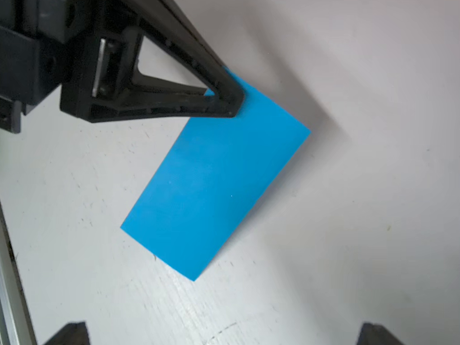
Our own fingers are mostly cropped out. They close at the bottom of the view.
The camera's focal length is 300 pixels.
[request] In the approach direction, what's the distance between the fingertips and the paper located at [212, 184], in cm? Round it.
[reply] 10
